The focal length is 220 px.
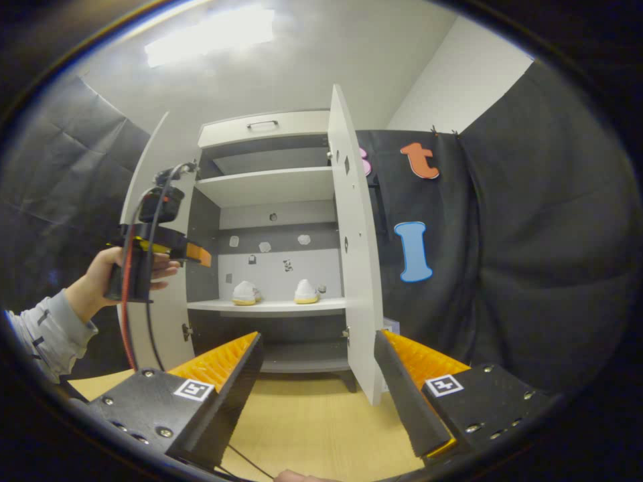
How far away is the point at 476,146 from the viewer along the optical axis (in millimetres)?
912

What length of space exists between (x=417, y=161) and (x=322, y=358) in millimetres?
1166

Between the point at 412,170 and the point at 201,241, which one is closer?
the point at 201,241

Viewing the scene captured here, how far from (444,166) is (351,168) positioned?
988 millimetres

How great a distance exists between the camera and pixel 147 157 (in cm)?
34.9

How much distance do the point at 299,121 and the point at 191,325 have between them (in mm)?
894

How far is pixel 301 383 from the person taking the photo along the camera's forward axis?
0.532 m

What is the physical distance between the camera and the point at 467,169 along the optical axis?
1.000 meters

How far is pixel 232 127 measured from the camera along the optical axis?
675 mm

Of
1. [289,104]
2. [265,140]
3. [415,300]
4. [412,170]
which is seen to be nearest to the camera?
[265,140]

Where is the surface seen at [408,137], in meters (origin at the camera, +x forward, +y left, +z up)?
(1.101, -0.543, 0.727)

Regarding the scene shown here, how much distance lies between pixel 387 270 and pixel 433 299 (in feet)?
0.961

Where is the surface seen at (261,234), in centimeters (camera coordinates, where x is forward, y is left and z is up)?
(87.9, 25.3, 3.1)

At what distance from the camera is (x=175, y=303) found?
1.530 feet

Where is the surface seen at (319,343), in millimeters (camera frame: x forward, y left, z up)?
(679, 4, -409)

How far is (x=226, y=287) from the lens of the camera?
32.30 inches

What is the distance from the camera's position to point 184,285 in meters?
0.530

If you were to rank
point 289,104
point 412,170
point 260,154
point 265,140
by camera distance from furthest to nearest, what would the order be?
1. point 289,104
2. point 412,170
3. point 260,154
4. point 265,140

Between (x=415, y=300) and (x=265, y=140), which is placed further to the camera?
(x=415, y=300)

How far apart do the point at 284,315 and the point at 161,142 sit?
77.8cm

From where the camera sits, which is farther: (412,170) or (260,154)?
(412,170)

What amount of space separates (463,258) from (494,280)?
0.766ft

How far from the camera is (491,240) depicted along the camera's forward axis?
0.859 metres
